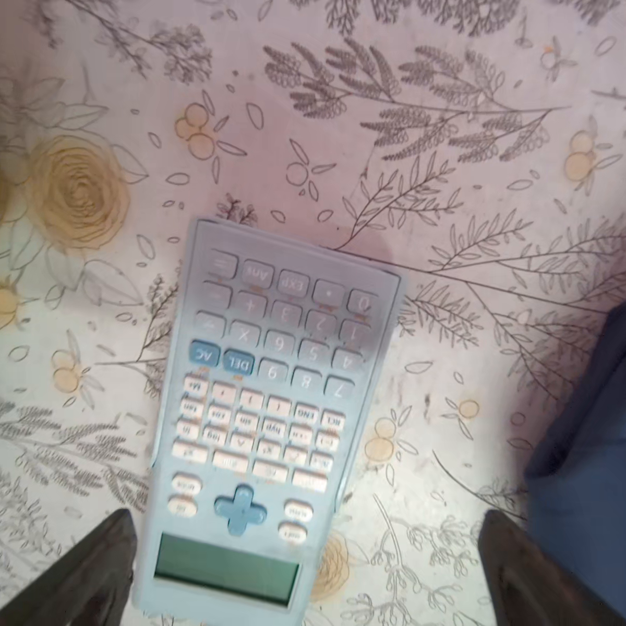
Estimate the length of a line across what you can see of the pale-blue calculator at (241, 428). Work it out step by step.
Real span ≈ 7.9 cm
Edge pixels: (160, 412), (355, 452)
Apparent span = √((355 - 160)² + (452 - 412)²) = 199 px
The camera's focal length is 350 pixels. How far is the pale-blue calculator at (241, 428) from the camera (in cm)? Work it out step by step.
Distance = focal length · real span / apparent span = 350 · 7.9 / 199 = 13.9 cm
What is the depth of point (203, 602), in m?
0.156
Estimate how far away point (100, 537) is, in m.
0.082
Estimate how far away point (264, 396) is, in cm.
13.7
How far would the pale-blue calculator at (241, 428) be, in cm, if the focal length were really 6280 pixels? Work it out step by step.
Distance = focal length · real span / apparent span = 6280 · 7.9 / 199 = 249.3 cm
